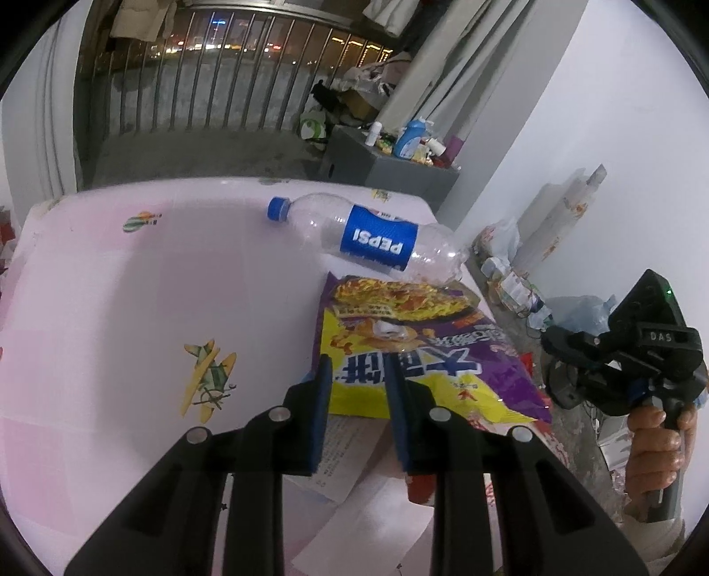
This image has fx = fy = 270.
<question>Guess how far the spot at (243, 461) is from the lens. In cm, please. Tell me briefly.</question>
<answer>About 6.5 cm.</answer>
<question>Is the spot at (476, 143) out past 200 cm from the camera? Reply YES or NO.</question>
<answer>NO</answer>
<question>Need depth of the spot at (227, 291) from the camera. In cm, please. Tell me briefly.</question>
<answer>About 23.7 cm from the camera.</answer>
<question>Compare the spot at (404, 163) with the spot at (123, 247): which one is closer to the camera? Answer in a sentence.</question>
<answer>That's the spot at (123, 247).</answer>
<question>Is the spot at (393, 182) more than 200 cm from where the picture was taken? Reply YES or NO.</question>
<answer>NO</answer>
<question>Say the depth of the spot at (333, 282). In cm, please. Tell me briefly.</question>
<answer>Close to 28.6 cm.</answer>
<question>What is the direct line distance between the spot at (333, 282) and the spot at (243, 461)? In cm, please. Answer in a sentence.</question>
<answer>That's roughly 23.1 cm.</answer>
